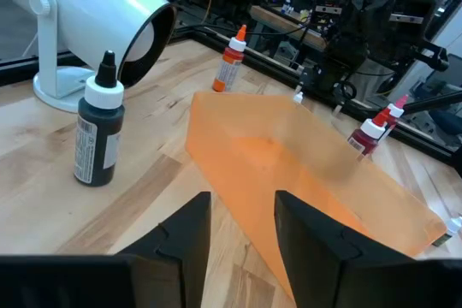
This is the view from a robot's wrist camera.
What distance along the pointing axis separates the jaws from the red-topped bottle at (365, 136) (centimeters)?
26.7 centimeters.

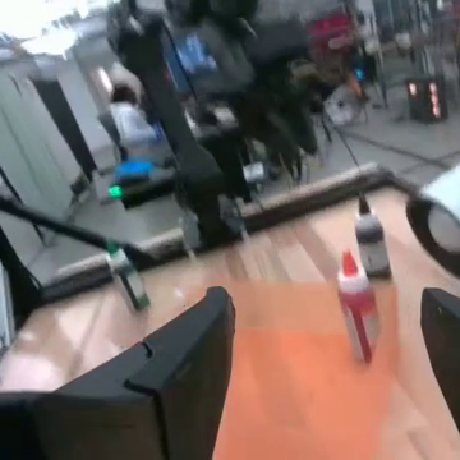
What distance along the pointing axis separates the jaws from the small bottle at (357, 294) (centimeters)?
24.6 centimeters.

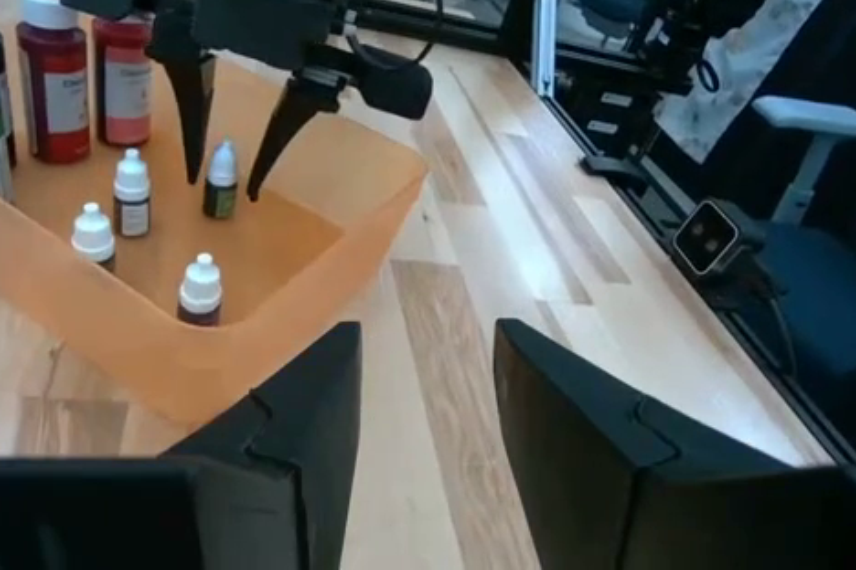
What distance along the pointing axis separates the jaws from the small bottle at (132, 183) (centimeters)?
20.5 centimeters.

